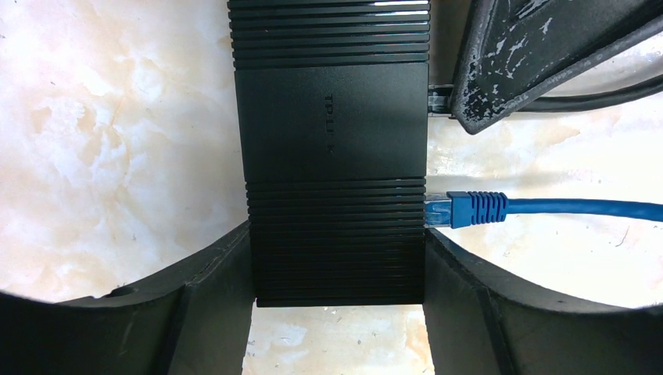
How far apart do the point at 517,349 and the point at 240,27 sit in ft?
0.37

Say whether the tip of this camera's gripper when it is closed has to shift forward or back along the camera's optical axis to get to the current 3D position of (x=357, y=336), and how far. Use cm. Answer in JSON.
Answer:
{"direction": "forward", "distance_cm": 1.9}

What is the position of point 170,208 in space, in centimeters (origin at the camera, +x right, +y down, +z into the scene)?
(-7.4, 1.0, 14.9)

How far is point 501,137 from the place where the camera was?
14.8cm

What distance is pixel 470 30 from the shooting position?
0.337 feet

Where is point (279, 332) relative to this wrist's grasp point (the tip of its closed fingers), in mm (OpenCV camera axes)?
(-28, 52, 17)

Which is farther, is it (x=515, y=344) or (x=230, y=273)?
(x=230, y=273)

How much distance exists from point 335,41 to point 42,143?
0.13m

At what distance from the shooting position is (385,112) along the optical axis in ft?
0.38

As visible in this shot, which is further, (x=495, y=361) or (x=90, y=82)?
(x=90, y=82)

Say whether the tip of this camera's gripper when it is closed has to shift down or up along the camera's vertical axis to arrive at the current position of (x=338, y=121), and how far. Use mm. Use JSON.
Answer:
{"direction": "up", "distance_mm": 42}

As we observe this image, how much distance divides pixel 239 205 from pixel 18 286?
111 mm

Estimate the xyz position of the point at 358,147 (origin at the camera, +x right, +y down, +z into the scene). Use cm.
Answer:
(0.7, -1.4, 11.8)

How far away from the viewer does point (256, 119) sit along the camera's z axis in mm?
115

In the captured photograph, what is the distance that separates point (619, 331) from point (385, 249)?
8.5cm

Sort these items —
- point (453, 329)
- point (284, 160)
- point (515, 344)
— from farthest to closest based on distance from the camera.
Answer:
point (284, 160)
point (453, 329)
point (515, 344)

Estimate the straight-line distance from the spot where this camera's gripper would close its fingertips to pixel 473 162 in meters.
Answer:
0.07

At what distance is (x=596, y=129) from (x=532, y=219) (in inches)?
1.89

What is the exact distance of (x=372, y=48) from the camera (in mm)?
109

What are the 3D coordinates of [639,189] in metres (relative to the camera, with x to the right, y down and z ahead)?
(0.142, 0.001, 0.156)

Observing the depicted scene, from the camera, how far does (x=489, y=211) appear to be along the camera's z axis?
13.4 centimetres

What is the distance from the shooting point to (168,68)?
0.443ft

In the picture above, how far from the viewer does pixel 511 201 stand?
5.43 inches

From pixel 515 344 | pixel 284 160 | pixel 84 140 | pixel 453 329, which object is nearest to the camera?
pixel 515 344

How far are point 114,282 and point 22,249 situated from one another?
0.137ft

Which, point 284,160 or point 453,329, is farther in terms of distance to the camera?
point 284,160

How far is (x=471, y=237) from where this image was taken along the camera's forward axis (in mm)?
158
